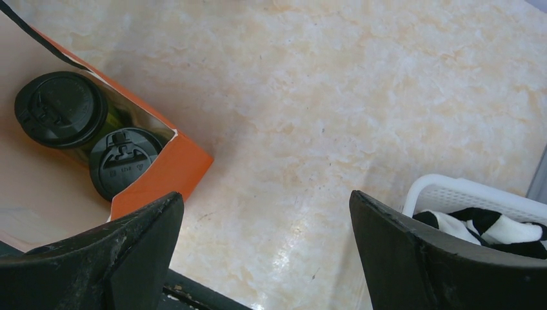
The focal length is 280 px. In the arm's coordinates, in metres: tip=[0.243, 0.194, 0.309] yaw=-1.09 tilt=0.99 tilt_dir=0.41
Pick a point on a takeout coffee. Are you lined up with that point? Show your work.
Takeout coffee: at (61, 110)
Going straight down, the gripper lands at: (250, 191)
Offset right in the picture ≈ -0.213 m
Offset up in the picture ≈ 0.090 m
Picture right, in the arm's axes = (cos(yaw), sin(yaw)) = (cos(-1.09), sin(-1.09)) = (0.462, -0.887)
Picture up, in the arm's axes = (-sin(yaw), cos(yaw)) = (0.887, 0.462)
Move = offset right · picture right + offset up · picture up = -0.213 · (0.462, -0.887) + 0.090 · (0.887, 0.462) = (-0.019, 0.231) m
New position = tip + move = (0.243, 0.194) + (-0.019, 0.231) = (0.224, 0.425) m
Length of the move = √((-0.019)² + 0.231²) = 0.232 m
Lined up (within 0.02 m)? 0.232 ≥ 0.02, so no
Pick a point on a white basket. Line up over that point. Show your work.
White basket: at (464, 192)
Going straight down, the gripper lands at: (250, 191)
Offset right in the picture ≈ 0.284 m
Offset up in the picture ≈ -0.001 m
Picture right, in the arm's axes = (cos(yaw), sin(yaw)) = (cos(-1.09), sin(-1.09)) = (0.462, -0.887)
Picture up, in the arm's axes = (-sin(yaw), cos(yaw)) = (0.887, 0.462)
Move = offset right · picture right + offset up · picture up = 0.284 · (0.462, -0.887) + (-0.001) · (0.887, 0.462) = (0.130, -0.252) m
New position = tip + move = (0.243, 0.194) + (0.130, -0.252) = (0.373, -0.058) m
Length of the move = √(0.130² + (-0.252)²) = 0.284 m
Lined up before the move (within 0.02 m)? 0.284 ≥ 0.02, so no
